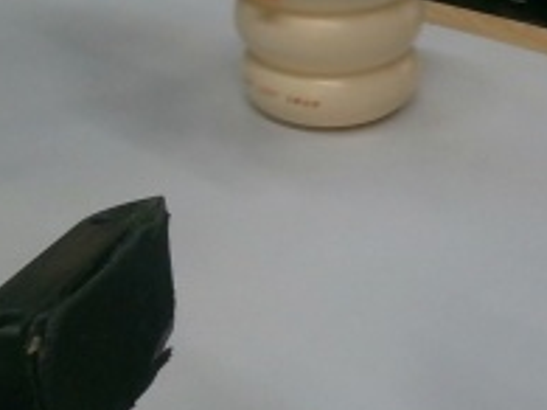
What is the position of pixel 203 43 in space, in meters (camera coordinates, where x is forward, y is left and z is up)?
(0.437, 0.047, 0.113)

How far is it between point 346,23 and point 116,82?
16.7 cm

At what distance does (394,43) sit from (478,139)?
68mm

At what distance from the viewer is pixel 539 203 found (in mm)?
270

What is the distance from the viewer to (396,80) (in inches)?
12.66

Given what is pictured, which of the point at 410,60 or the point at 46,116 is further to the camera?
the point at 46,116

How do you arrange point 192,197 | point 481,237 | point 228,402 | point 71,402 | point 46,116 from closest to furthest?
point 71,402 < point 228,402 < point 481,237 < point 192,197 < point 46,116

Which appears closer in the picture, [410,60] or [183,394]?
[183,394]

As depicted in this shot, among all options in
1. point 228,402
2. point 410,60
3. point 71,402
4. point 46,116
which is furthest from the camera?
point 46,116

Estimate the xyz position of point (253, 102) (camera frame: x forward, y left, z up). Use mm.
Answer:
(364, 10, 60)

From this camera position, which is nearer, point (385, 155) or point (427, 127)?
point (385, 155)

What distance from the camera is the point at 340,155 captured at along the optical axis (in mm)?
313

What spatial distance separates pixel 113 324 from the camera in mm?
77

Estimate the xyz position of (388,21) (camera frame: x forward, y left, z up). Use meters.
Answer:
(0.297, -0.057, 0.091)

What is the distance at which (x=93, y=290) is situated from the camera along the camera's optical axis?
0.073 metres

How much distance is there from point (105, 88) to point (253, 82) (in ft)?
0.348

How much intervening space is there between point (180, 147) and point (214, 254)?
8.8cm

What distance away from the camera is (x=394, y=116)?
34.2 cm

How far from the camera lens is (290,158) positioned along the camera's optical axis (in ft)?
1.031

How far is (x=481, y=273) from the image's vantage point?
0.238 meters

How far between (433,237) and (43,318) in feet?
0.699

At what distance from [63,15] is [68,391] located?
1.567 feet

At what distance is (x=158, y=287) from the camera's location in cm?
8.9
